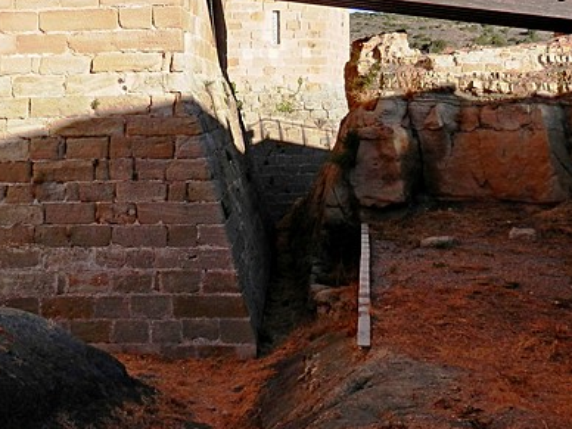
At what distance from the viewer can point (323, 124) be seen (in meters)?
20.6

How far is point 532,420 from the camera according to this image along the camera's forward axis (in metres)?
5.05

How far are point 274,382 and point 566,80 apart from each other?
866cm

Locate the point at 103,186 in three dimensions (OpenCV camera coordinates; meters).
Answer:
(-2.33, -0.36, 9.40)

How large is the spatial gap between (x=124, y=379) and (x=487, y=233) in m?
6.54

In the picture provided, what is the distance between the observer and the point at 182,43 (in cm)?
926

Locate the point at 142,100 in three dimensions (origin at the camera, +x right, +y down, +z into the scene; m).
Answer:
(-1.82, -1.43, 9.33)

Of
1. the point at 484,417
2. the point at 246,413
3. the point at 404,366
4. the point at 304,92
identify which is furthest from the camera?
the point at 304,92

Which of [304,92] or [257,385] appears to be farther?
[304,92]

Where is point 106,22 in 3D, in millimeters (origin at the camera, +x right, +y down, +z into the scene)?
(-2259, -2418, 9250)

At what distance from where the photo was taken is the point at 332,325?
8953 mm

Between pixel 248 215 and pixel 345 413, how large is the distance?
666 centimetres

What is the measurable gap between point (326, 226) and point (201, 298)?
385 centimetres

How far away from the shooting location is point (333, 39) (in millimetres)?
20838

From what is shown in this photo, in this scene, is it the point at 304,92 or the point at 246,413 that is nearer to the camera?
the point at 246,413

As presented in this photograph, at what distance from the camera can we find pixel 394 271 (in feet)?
32.3

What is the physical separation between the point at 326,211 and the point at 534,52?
4812mm

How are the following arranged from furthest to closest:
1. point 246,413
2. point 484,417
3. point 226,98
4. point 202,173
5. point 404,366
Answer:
point 226,98, point 202,173, point 246,413, point 404,366, point 484,417

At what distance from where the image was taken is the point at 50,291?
9395 mm

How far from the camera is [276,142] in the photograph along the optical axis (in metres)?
20.0

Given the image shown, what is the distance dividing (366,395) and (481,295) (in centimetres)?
322

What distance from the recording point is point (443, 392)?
222 inches

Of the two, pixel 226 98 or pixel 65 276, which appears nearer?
pixel 65 276
